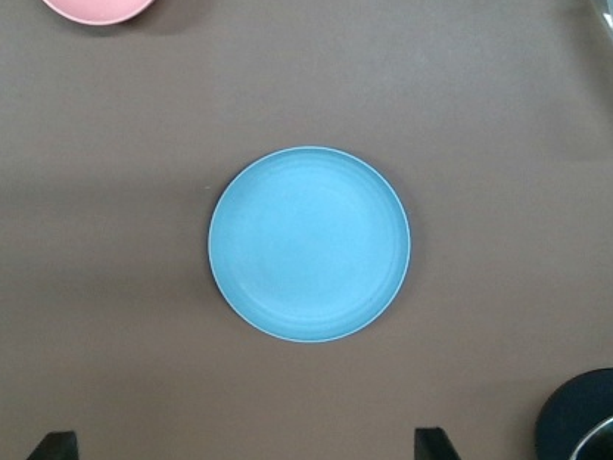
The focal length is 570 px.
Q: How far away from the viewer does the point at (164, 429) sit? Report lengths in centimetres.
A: About 62.7 cm.
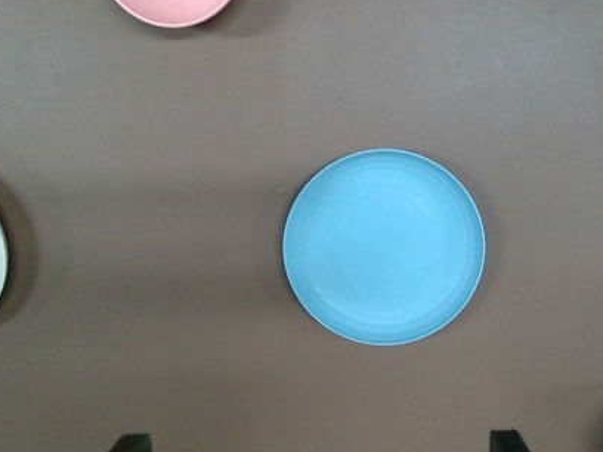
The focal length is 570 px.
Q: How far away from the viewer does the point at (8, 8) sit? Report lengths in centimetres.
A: About 58.3 cm.
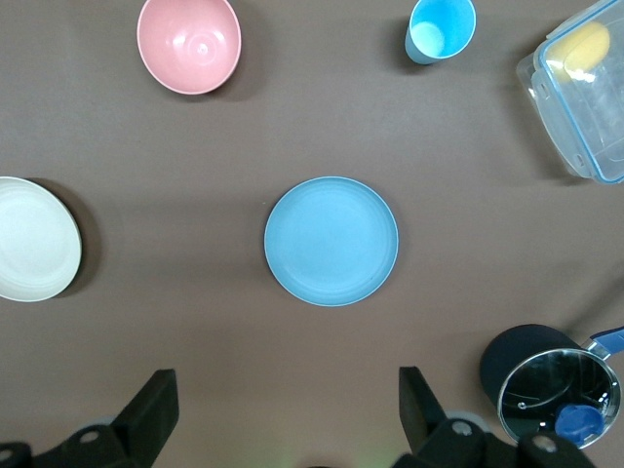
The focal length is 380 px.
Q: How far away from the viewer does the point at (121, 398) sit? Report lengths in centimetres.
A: About 65.4 cm.
